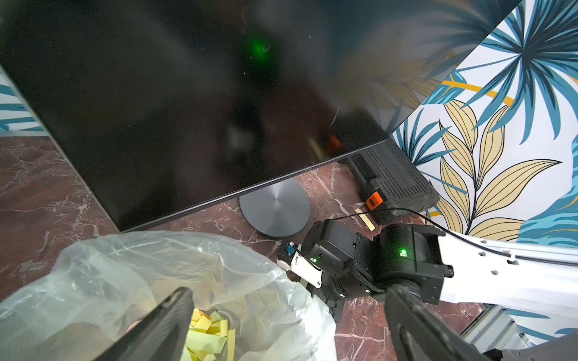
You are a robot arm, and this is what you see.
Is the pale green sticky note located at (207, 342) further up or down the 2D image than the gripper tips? down
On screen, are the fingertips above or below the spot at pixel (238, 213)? below
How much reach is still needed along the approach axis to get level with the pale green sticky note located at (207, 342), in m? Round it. 0.10 m
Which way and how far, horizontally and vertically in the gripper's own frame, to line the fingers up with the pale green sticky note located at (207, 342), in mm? left 119 mm; down 247 mm
